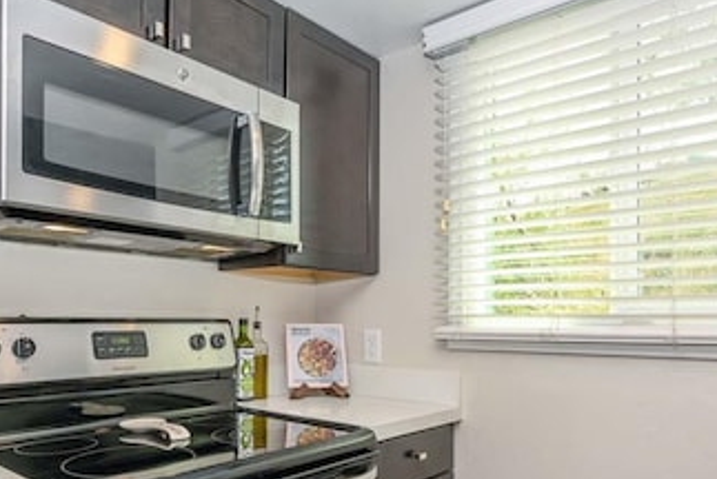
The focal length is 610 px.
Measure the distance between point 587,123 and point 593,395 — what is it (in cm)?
77

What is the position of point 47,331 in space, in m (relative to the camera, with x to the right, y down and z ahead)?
(-0.78, 0.24, 1.51)

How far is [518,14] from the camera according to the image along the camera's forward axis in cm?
188

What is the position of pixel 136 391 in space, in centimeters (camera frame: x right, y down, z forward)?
(-62, 43, 166)

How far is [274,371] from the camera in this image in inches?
85.8

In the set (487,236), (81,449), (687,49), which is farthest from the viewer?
(487,236)

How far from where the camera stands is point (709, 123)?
1569mm

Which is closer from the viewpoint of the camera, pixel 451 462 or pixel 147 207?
pixel 147 207

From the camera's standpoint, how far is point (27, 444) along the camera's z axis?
4.44 ft

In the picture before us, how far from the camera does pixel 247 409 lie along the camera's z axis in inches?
73.9

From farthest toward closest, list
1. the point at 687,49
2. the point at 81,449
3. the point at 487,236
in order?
1. the point at 487,236
2. the point at 687,49
3. the point at 81,449

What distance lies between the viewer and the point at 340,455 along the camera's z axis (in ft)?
4.60

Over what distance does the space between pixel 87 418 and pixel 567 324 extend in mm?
1336

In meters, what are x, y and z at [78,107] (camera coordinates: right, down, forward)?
(-0.58, -0.27, 1.31)

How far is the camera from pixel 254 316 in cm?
214

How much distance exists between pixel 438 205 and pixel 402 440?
0.80 m

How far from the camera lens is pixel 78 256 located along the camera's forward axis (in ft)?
5.51

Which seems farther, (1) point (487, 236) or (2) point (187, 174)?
(1) point (487, 236)

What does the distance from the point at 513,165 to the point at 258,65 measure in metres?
0.81

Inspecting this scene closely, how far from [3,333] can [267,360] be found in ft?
2.93

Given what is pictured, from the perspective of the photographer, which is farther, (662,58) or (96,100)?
(662,58)

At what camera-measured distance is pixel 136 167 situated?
1.39 metres

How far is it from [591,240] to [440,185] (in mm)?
559
